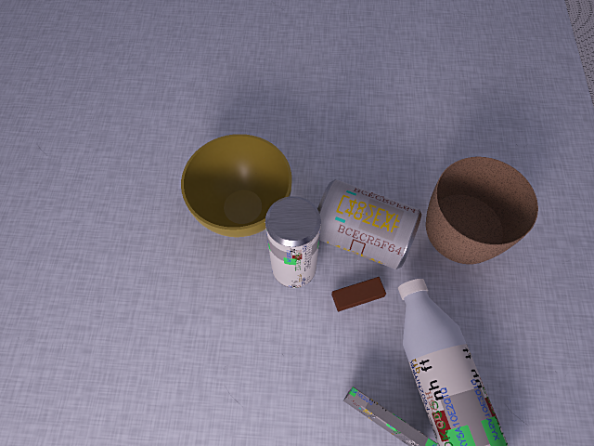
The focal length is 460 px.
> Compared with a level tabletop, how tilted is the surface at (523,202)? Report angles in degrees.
87 deg
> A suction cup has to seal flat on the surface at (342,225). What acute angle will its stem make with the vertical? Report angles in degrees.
43 deg
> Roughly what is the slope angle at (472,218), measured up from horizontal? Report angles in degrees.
0 deg
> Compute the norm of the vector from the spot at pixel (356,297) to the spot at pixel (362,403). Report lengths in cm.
11.8 cm
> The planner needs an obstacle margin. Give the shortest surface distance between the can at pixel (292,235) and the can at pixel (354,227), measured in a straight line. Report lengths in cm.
0.8 cm
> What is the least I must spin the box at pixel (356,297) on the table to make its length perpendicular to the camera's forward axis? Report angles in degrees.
18 deg
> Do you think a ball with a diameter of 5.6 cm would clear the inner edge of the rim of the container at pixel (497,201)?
yes
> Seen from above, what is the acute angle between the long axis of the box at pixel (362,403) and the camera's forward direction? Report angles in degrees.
56 deg
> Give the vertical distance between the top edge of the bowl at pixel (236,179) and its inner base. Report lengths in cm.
6.7 cm
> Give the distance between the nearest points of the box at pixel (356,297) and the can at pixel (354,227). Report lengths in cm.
1.5 cm
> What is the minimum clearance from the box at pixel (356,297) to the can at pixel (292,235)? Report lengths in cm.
2.8 cm
